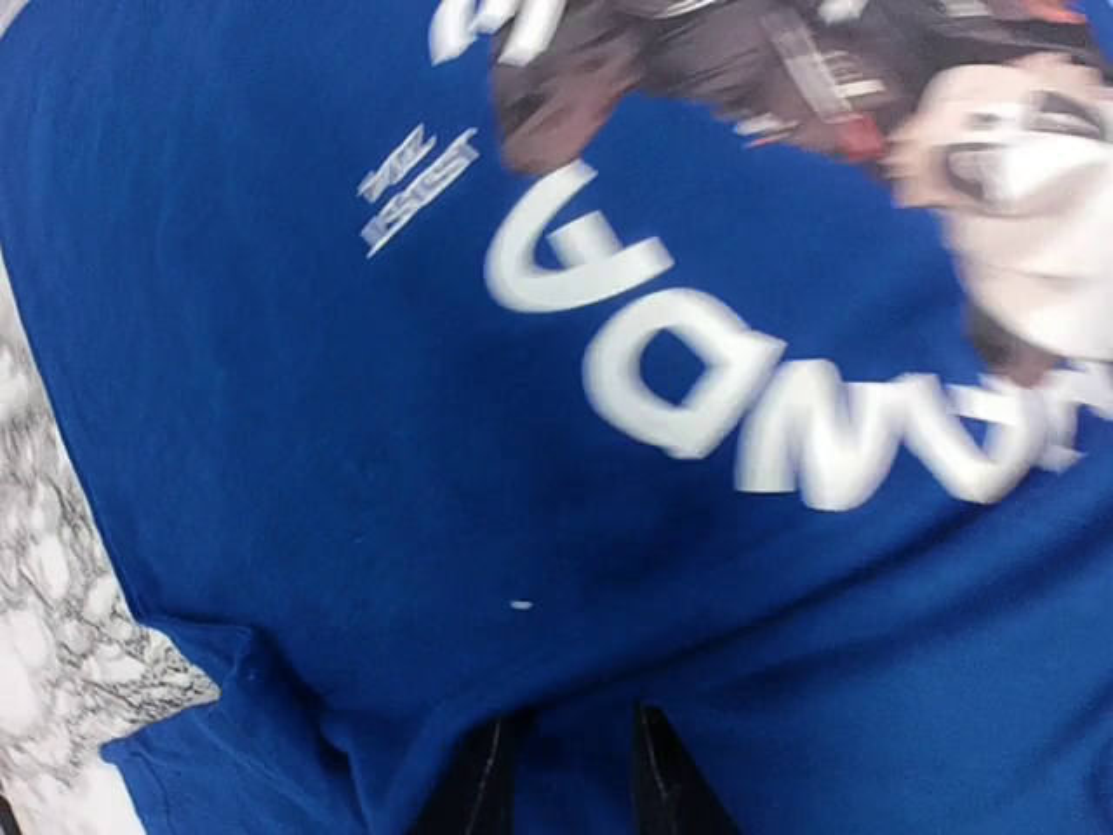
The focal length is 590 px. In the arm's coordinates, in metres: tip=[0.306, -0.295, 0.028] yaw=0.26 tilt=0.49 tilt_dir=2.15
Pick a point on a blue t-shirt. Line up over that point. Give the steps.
Blue t-shirt: pixel (512, 357)
Where the gripper would land: (582, 709)
Error right in the image ≈ -0.011 m
Error up in the image ≈ 0.067 m
Image right, in the arm's axes = (cos(yaw), sin(yaw)) = (cos(0.26), sin(0.26)) = (0.966, 0.257)
Image up, in the arm's axes = (-sin(yaw), cos(yaw)) = (-0.257, 0.966)
Move = error right × image right + error up × image up = -0.011 × (0.966, 0.257) + 0.067 × (-0.257, 0.966) = (-0.028, 0.062) m
New position = tip + move = (0.306, -0.295) + (-0.028, 0.062) = (0.278, -0.233) m
Distance to move = √((-0.028)² + 0.062²) = 0.068 m
Lined up already (within 0.02 m)? 0.068 ≥ 0.02, so no
